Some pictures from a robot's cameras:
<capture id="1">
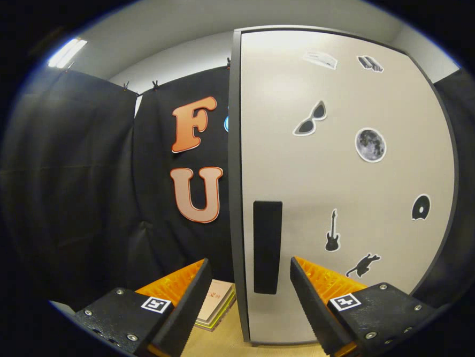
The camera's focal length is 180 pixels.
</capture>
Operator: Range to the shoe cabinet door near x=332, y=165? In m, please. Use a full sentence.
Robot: Judging by eye, the shoe cabinet door near x=332, y=165 is 0.183 metres from the camera.
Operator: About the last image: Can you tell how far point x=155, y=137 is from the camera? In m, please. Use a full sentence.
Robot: Relative to the camera, point x=155, y=137 sits at a depth of 0.893 metres.
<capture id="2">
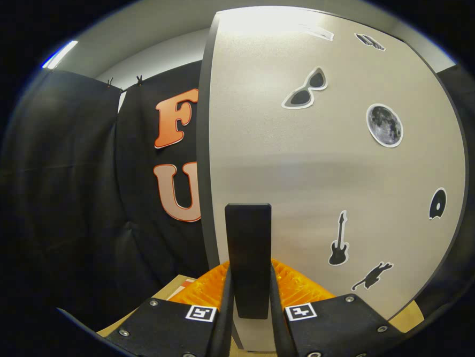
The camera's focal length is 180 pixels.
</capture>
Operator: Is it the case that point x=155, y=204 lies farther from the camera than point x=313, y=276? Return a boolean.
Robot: True
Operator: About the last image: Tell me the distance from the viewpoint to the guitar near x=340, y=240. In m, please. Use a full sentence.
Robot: Seen from the camera, the guitar near x=340, y=240 lies at a depth of 0.128 metres.
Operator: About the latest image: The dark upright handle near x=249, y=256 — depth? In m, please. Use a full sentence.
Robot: The distance between the lens and the dark upright handle near x=249, y=256 is 0.112 metres.
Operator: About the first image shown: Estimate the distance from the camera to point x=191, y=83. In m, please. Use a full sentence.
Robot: Judging by eye, point x=191, y=83 is 0.886 metres from the camera.
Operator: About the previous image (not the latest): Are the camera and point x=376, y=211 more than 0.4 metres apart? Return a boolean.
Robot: False
